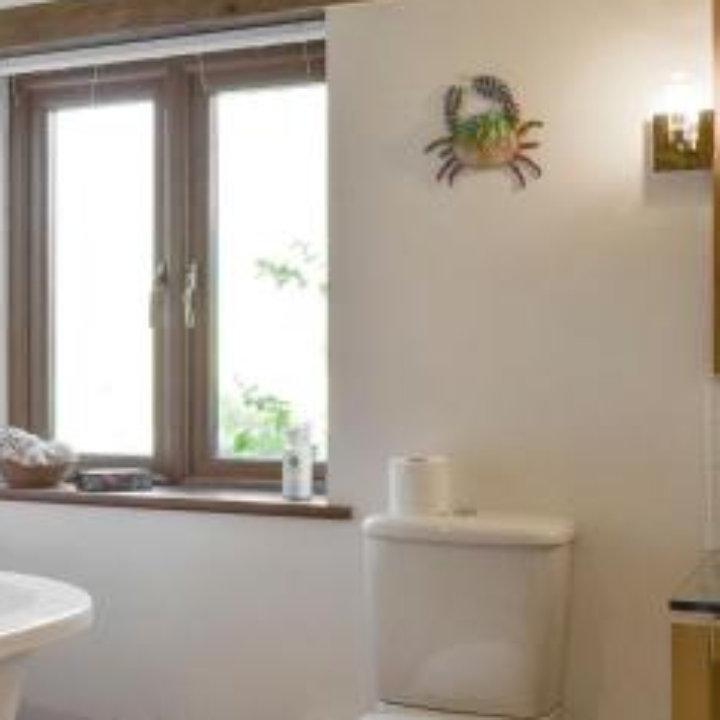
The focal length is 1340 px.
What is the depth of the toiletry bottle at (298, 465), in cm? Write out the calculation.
Edges: (298, 421), (298, 500)
True span ≈ 19.1 cm
Span in pixels = 500 − 421 = 79 px
Depth = focal length × true span ÷ span in pixels = 1340 × 19.1 ÷ 79 = 324.0 cm
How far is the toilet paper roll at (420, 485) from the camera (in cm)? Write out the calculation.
Edges: (387, 485), (453, 485)
True span ≈ 14.0 cm
Span in pixels = 453 − 387 = 66 px
Depth = focal length × true span ÷ span in pixels = 1340 × 14.0 ÷ 66 = 284.2 cm
